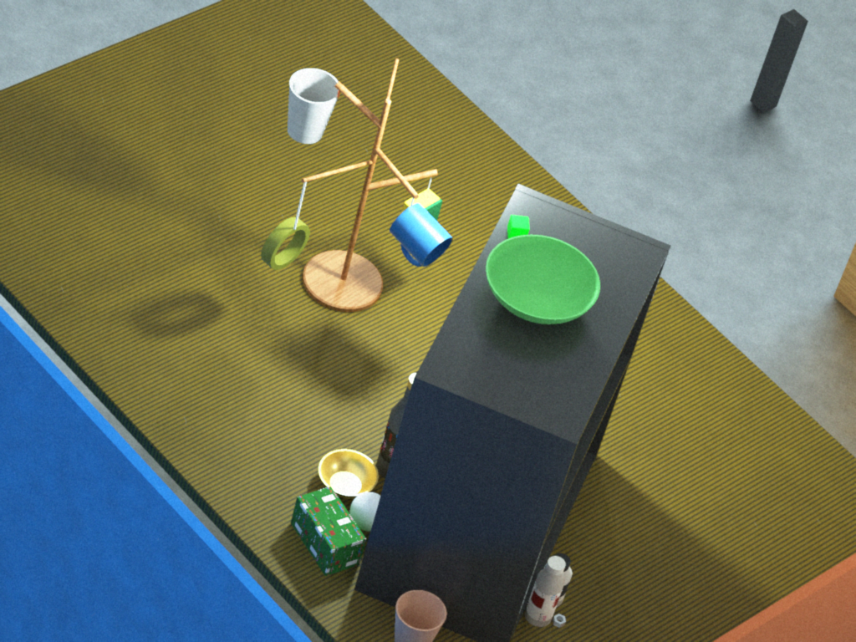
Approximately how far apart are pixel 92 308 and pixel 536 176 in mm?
962

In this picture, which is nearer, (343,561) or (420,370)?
(420,370)

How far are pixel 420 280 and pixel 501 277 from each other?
2.469 feet

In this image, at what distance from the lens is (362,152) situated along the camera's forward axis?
6.069 m

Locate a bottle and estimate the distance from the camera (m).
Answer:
[546,593], 5.289 m

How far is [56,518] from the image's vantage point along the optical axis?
533.9 centimetres

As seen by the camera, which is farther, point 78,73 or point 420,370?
point 78,73

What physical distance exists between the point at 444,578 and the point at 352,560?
7.60 inches

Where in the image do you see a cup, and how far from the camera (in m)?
[418, 617], 5.283 m

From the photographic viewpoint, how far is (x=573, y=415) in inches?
195.32

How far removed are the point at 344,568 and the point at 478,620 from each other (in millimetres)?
252

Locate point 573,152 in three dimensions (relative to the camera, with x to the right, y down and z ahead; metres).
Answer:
(0.331, -0.382, 7.214)

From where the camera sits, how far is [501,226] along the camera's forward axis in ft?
17.129

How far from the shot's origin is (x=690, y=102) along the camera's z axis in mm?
7412

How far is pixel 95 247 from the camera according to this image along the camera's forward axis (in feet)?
18.901

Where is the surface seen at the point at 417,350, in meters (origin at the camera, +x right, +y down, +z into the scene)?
(-0.019, 0.054, 5.739)

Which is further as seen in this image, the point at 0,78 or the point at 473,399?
the point at 0,78

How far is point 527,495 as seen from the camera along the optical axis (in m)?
5.033

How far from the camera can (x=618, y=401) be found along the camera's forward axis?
5748 mm
